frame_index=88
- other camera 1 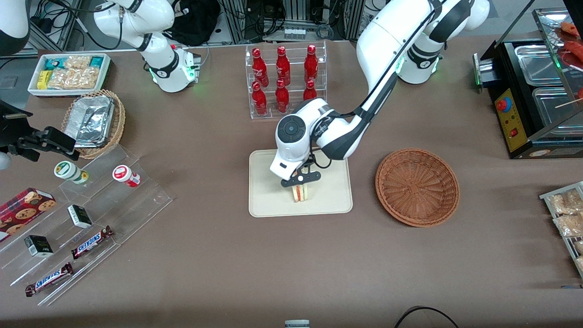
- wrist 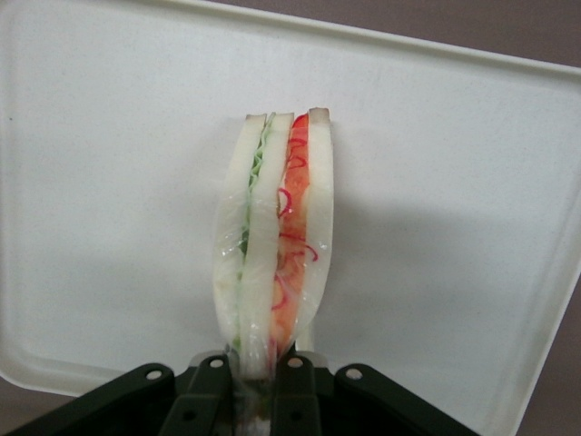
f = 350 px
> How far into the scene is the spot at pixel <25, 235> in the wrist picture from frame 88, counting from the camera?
Roughly 23.3 centimetres from the viewpoint.
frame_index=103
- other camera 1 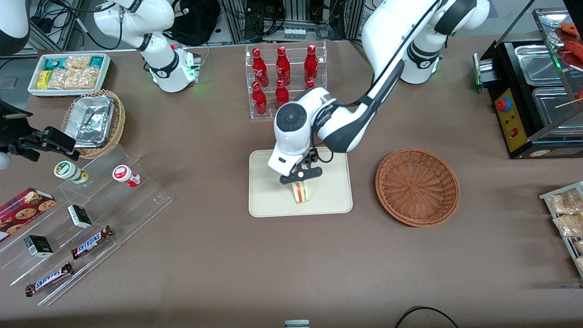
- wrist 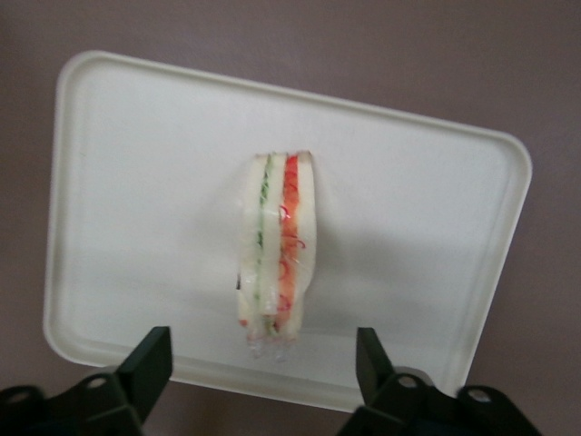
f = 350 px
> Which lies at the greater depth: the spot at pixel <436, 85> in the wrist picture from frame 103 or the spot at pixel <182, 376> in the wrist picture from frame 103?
The spot at pixel <182, 376> in the wrist picture from frame 103 is deeper.
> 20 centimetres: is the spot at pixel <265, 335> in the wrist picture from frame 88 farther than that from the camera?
No
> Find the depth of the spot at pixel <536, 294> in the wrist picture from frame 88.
22.9 centimetres from the camera.
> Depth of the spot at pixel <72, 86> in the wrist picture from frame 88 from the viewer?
It's 20.9 centimetres away.
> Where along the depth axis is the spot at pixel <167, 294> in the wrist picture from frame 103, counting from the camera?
About 31.2 centimetres.
